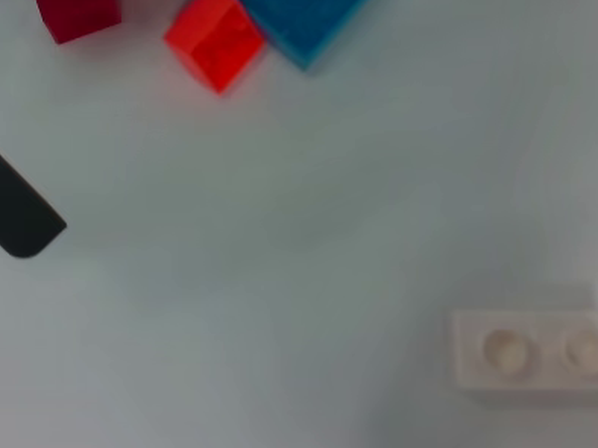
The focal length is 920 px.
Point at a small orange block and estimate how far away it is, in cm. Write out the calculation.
Position in the image: (213, 37)
Opposite edges: (185, 6), (244, 65)
Apparent size = sqrt((244 - 185)^2 + (65 - 6)^2) = 83 px
True size ≈ 1.8 cm
Distance from the camera = focal length * true size / apparent size = 920 * 1.8 / 83 = 20.0 cm
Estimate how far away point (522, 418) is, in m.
0.191
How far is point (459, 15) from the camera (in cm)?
20.4
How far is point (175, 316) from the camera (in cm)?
19.6
